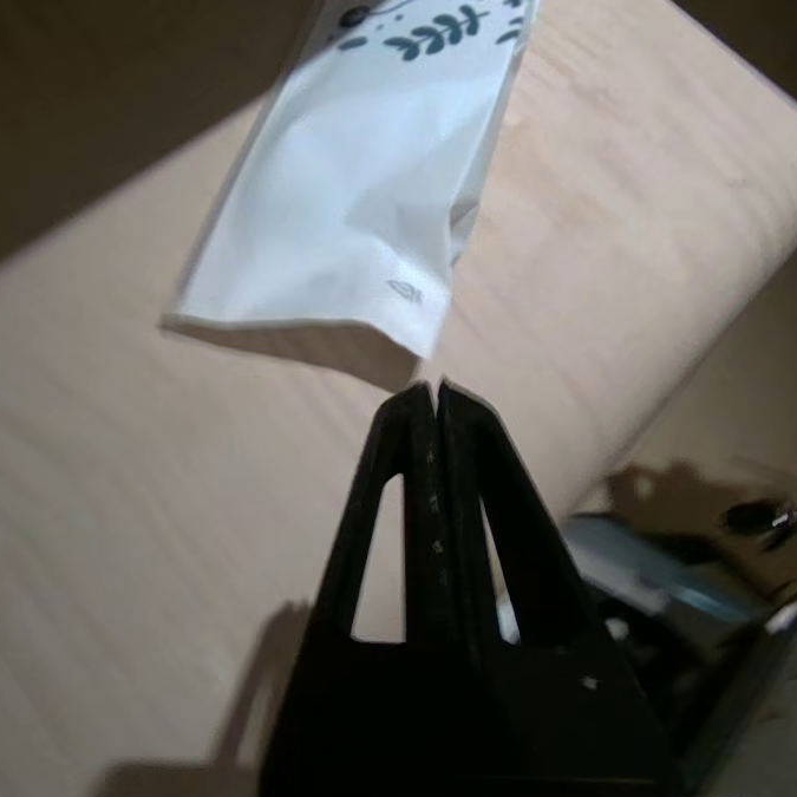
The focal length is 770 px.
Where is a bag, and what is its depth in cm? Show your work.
Location: (346, 214)
Edge pixels: (256, 132), (478, 198)
Apparent size = √((478 - 256)² + (198 - 132)²) = 232 px
Real size ≈ 9.3 cm
Distance = focal length · real size / apparent size = 770 · 9.3 / 232 = 30.9 cm
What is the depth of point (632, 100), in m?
0.35
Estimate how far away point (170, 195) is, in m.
0.29
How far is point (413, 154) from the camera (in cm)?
31.5
